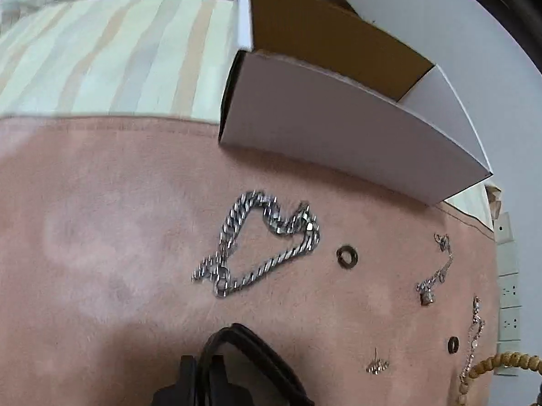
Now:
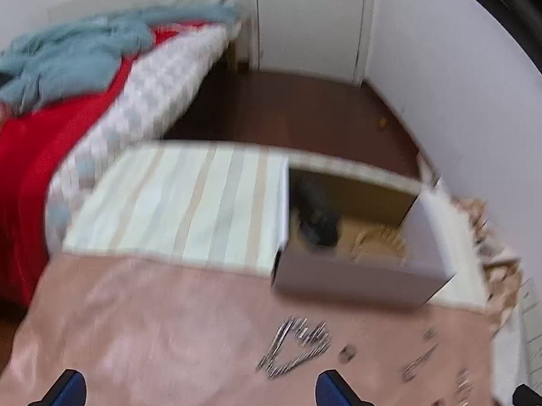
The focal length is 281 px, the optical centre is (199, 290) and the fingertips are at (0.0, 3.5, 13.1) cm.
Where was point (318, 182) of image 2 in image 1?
[296, 5]
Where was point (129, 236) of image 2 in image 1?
[3, 98]
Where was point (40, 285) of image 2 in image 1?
out of view
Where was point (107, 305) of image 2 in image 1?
out of view
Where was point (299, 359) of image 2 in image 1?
[270, 263]
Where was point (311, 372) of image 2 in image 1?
[291, 287]
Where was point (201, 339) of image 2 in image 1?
[97, 232]
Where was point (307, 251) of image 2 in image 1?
[291, 58]
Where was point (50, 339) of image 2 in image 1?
out of view
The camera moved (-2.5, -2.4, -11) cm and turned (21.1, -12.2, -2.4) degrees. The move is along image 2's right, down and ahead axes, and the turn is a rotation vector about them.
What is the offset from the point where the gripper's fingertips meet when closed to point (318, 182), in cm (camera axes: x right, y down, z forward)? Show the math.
In image 1: (296, 5)
Lens distortion: too large to triangulate
Depth by eye ≈ 27.4 cm
Right of the camera ≈ 13.1 cm
Down from the camera ≈ -11.9 cm
Offset = (right, down, depth) - fingertips = (13.1, -11.9, 27.4) - (0.0, 3.5, 13.1) = (13.1, -15.4, 14.3) cm
Between the fingers? no
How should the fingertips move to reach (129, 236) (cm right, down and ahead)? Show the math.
In image 1: (3, 98)
Lens distortion: too large to triangulate
Depth by eye ≈ 31.8 cm
Right of the camera ≈ -8.2 cm
Down from the camera ≈ -6.3 cm
Offset = (right, down, depth) - fingertips = (-8.2, -6.3, 31.8) - (0.0, 3.5, 13.1) = (-8.2, -9.8, 18.7) cm
Between the fingers? no
